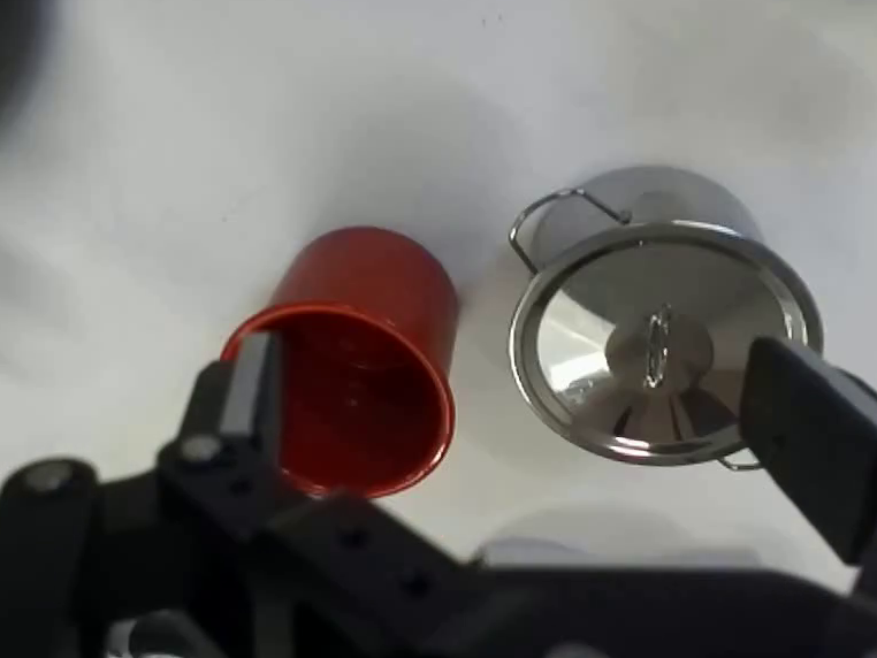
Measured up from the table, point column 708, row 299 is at seven centimetres.
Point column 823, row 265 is zero centimetres above the table.
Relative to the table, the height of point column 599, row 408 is seven centimetres.
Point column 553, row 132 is zero centimetres above the table.
